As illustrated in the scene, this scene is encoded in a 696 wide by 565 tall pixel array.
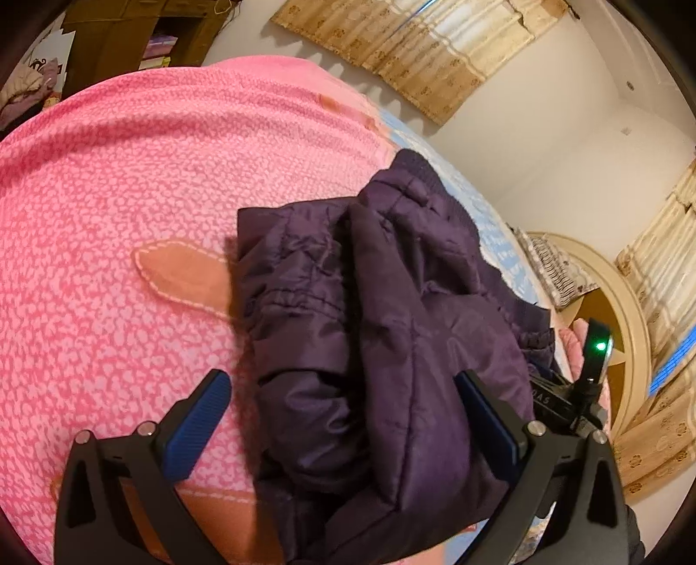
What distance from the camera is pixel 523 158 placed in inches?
63.52

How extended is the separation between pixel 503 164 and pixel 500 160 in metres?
0.059

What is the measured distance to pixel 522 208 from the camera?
170.8cm

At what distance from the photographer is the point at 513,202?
1.806 metres

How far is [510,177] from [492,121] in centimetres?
53.9

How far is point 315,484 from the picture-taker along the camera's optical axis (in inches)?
3.04

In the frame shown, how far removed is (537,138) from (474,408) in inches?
97.27

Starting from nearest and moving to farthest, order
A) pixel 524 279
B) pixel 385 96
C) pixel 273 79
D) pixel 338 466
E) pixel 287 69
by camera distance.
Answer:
1. pixel 338 466
2. pixel 273 79
3. pixel 287 69
4. pixel 524 279
5. pixel 385 96

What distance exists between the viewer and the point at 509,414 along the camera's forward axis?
0.072 meters

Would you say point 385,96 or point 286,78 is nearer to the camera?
point 286,78

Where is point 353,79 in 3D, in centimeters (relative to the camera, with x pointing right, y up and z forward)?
(9.3, 143.8, 134.7)

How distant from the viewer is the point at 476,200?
82.1 cm

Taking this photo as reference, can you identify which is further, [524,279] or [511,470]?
[524,279]

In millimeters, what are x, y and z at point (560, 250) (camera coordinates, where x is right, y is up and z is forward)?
(1359, 279, 1207)

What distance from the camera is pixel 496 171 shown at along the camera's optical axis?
5.741ft

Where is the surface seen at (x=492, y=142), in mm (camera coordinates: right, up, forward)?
(1194, 1192, 1575)

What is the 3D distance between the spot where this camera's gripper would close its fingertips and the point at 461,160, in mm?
2162

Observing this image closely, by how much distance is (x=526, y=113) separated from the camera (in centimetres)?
130.9

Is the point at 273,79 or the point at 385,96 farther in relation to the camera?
the point at 385,96

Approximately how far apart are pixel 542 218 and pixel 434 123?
1069 mm

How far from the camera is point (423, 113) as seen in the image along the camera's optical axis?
1.495 metres

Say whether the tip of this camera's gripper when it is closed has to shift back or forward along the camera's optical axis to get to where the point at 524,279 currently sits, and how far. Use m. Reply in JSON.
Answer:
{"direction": "forward", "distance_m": 0.490}

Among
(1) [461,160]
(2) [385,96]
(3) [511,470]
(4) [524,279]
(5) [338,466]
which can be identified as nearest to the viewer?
(3) [511,470]

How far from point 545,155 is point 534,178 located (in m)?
0.266

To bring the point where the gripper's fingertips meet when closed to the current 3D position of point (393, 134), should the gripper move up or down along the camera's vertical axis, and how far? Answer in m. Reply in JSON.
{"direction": "up", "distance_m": 0.402}

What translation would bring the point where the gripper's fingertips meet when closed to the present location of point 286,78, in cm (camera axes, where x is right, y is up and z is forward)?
(-7.9, 36.6, 17.0)
